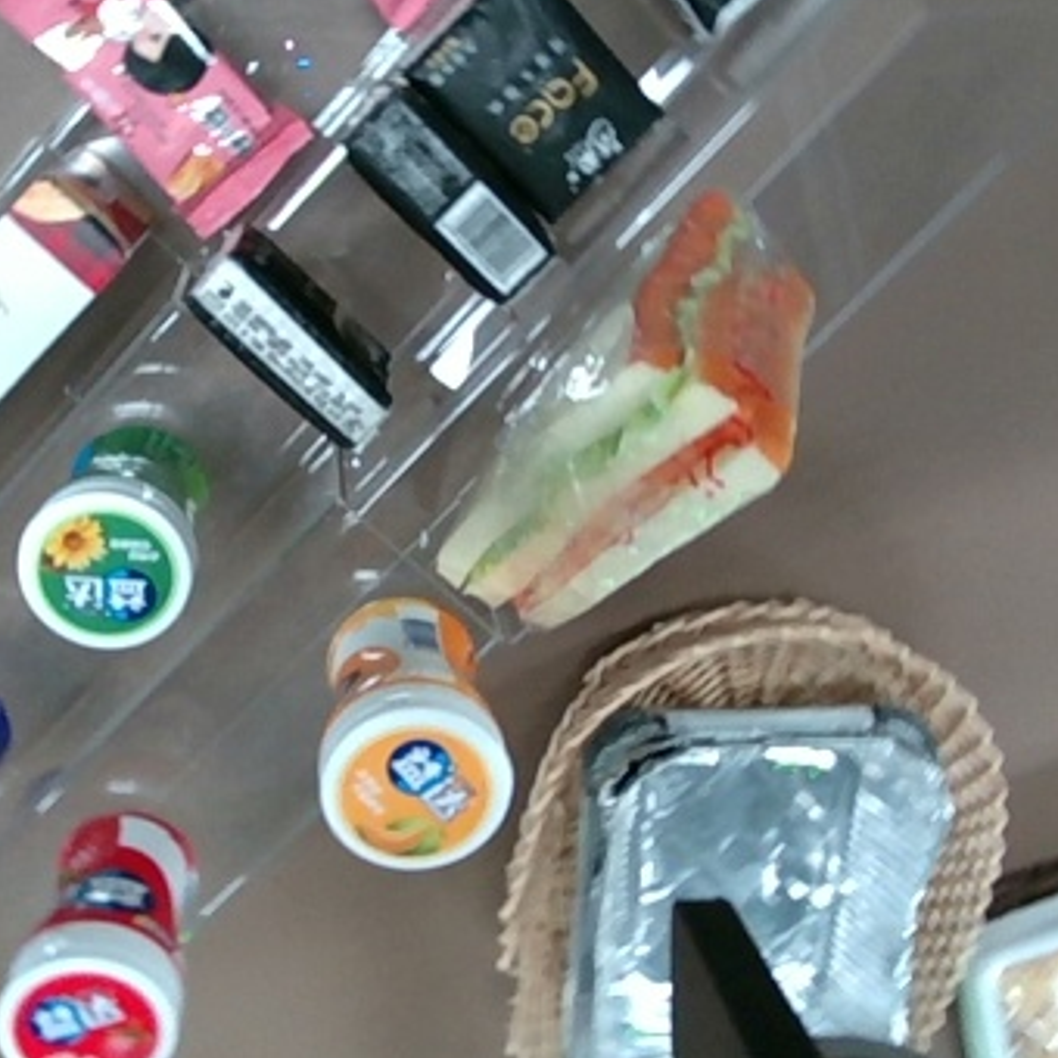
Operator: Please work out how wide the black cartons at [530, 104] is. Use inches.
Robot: 2.7 in.
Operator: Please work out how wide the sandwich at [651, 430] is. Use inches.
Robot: 2.2 in.
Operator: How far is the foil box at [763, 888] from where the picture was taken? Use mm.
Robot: 579 mm.
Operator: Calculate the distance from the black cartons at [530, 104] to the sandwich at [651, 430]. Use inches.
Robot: 5.8 in.
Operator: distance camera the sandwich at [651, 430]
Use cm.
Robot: 29.3 cm.
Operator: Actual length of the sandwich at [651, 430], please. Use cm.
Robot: 14.0 cm.
